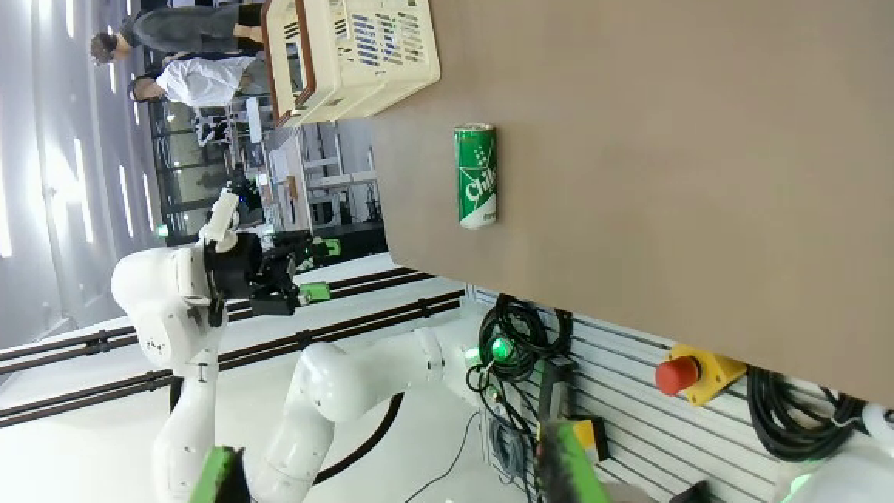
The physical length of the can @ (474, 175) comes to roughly 13.8 cm.
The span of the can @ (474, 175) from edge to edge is 5.1 cm.
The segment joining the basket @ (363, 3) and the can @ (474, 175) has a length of 31.0 cm.
